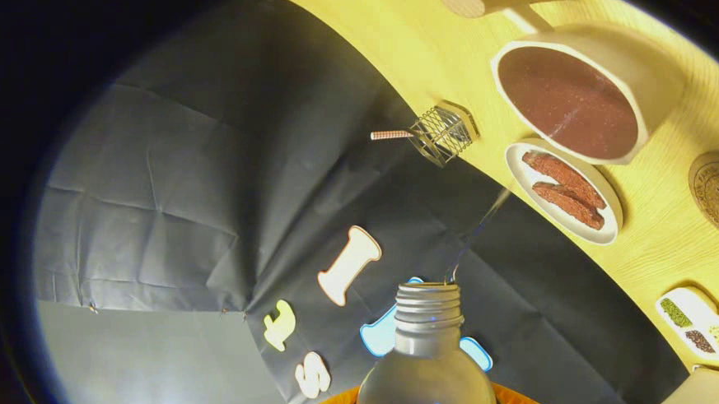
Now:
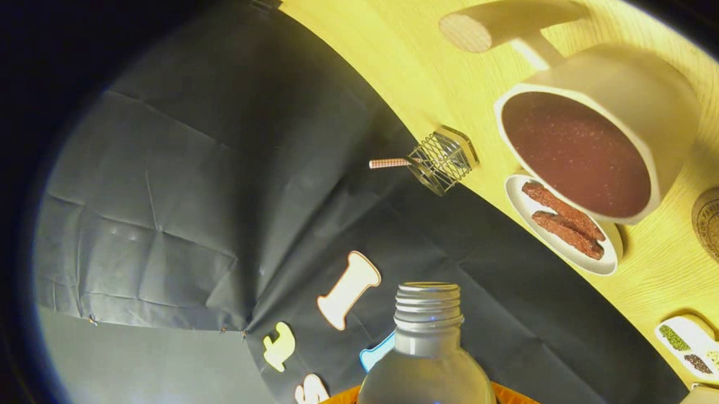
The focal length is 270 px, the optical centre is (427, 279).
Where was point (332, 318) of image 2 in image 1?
[332, 293]
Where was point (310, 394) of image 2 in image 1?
[311, 373]
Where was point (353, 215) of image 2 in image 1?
[354, 192]
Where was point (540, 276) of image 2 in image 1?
[541, 250]
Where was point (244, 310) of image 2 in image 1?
[244, 289]
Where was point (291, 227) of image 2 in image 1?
[292, 204]
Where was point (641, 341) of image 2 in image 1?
[641, 318]
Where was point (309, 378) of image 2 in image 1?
[309, 356]
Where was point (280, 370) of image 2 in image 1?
[280, 350]
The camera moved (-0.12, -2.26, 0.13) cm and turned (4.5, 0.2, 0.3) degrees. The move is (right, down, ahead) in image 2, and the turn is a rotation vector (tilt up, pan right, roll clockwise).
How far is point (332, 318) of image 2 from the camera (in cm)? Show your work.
Same point in image 1: (332, 293)
Lens distortion: too large to triangulate
Depth by eye: about 87.7 cm
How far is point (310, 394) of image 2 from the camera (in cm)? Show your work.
Same point in image 1: (311, 373)
Lens distortion: too large to triangulate
Depth by eye: about 89.7 cm
